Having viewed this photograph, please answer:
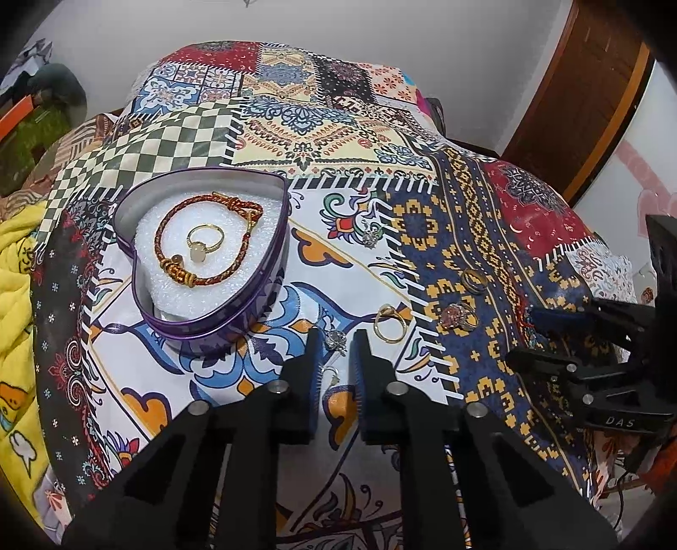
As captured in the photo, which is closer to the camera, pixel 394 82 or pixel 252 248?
pixel 252 248

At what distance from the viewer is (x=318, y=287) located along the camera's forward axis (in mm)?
139

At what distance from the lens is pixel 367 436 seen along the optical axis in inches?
2.56

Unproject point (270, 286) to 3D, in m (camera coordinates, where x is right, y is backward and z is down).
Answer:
(-0.033, -0.123, 0.007)

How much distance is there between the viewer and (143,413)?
0.250ft

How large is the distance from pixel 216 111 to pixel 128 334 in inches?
7.50

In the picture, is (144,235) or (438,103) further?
(438,103)

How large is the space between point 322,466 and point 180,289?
93 millimetres

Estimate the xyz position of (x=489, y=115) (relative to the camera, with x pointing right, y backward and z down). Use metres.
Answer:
(1.137, -1.466, -1.196)

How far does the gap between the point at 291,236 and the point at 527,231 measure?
23.2 cm

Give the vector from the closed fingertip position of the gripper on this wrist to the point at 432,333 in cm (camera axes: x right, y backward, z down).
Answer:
(5.3, -0.9, 0.0)

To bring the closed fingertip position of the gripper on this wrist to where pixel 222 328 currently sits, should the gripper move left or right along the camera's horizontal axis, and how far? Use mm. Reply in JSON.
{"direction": "left", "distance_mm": 46}

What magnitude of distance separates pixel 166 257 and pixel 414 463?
0.412 ft

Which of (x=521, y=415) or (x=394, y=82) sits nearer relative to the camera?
(x=521, y=415)

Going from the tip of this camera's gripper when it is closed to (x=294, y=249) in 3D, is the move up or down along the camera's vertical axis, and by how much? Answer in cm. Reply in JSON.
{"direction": "up", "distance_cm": 4.8}

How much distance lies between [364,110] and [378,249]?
0.448 metres

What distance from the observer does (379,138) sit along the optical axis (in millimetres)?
224

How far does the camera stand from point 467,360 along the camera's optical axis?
13.1 cm

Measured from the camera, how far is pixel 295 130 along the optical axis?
0.195 m

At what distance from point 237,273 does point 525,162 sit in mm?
2179

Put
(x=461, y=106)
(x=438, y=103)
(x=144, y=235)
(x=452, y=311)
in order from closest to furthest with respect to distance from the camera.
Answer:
(x=144, y=235), (x=452, y=311), (x=438, y=103), (x=461, y=106)

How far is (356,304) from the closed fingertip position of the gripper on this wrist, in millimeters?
21

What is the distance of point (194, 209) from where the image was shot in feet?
0.408

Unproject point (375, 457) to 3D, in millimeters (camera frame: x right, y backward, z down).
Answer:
(15, -87, 76)

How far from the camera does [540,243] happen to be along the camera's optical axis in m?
0.199

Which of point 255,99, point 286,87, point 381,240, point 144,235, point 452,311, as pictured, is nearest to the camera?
point 144,235

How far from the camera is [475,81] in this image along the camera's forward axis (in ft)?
3.961
